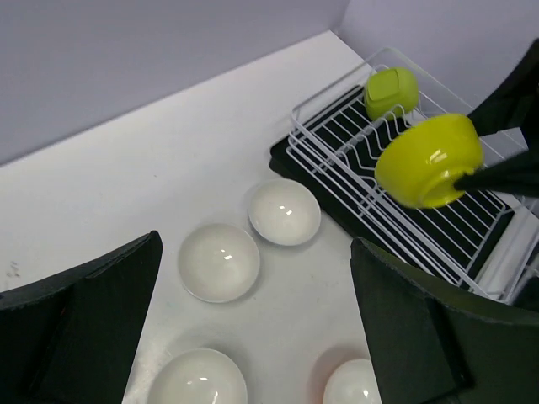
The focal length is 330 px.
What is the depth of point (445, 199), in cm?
34.8
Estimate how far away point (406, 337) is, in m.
0.090
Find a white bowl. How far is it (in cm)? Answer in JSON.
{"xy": [220, 257], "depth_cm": 50.6}
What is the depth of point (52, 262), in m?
0.479
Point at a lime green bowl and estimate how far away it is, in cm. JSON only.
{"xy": [392, 87], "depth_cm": 60.6}
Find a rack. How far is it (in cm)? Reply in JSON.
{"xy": [338, 145], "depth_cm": 61.8}
